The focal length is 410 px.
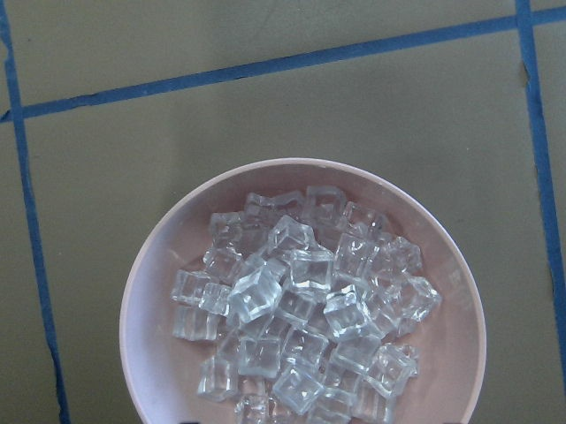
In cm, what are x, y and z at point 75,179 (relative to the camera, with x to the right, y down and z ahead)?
(-17.3, -2.6, 34.0)

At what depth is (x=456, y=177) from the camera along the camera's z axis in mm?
306

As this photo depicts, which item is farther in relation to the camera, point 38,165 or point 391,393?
point 38,165

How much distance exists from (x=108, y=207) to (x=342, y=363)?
222 millimetres

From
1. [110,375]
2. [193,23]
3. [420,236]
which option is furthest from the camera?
[110,375]

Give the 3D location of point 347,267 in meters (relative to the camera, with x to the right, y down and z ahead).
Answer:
(0.040, 0.036, 0.259)

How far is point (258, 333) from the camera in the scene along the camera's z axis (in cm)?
26.1

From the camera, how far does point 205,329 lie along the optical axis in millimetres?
283

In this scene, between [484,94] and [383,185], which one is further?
[484,94]

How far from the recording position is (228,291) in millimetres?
268

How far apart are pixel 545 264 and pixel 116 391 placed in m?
0.356

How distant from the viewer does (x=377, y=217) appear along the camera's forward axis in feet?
0.859

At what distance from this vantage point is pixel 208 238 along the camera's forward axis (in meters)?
0.282

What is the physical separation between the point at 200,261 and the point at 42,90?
0.203 metres

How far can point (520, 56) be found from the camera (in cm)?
29.7

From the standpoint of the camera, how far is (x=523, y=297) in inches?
12.00

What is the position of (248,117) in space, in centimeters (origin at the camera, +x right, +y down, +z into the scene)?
(-2.8, -7.4, 32.1)

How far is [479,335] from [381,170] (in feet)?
0.460

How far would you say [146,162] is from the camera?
332 millimetres

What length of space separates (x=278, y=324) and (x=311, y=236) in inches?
2.38

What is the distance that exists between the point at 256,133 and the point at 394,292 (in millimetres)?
158

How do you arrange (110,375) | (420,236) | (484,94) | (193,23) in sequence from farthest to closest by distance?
1. (110,375)
2. (193,23)
3. (484,94)
4. (420,236)

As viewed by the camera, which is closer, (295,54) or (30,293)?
(295,54)
